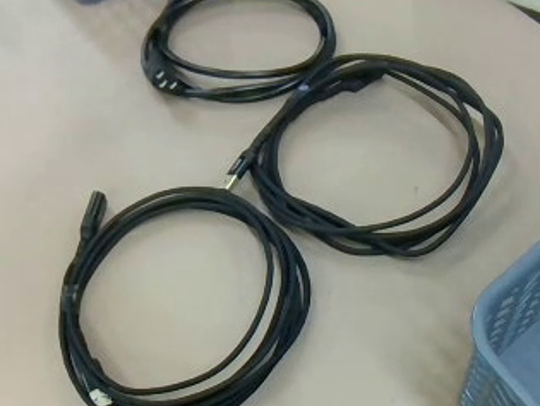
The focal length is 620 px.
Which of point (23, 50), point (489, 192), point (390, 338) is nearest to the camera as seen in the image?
point (390, 338)

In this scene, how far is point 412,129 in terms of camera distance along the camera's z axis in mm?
454

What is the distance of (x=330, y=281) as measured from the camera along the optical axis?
0.398m

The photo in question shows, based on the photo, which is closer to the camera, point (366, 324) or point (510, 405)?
point (510, 405)

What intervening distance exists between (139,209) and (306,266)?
127 mm

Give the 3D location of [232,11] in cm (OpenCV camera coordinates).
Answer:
(-3.5, -17.6, 55.0)

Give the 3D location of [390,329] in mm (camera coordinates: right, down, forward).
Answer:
(75, 78, 375)

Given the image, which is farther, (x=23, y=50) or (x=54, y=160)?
(x=23, y=50)

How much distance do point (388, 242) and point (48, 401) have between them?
0.814 ft

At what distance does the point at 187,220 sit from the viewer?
0.437m

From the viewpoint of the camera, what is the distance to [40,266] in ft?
1.431

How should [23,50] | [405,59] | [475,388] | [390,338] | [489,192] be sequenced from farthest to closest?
[23,50]
[405,59]
[489,192]
[390,338]
[475,388]

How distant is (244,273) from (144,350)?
8.3 cm

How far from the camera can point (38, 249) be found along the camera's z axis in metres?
0.444

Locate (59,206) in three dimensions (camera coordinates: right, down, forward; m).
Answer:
(-0.163, 0.000, 0.462)

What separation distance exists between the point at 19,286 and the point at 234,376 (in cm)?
18.3

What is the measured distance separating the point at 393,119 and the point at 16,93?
0.338 m

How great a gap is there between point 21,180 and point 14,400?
0.601ft

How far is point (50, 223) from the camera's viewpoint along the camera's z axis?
1.491 ft

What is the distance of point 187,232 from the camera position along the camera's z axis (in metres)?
0.432

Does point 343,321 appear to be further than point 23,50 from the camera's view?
No

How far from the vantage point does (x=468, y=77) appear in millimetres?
473

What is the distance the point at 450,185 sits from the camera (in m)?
0.397
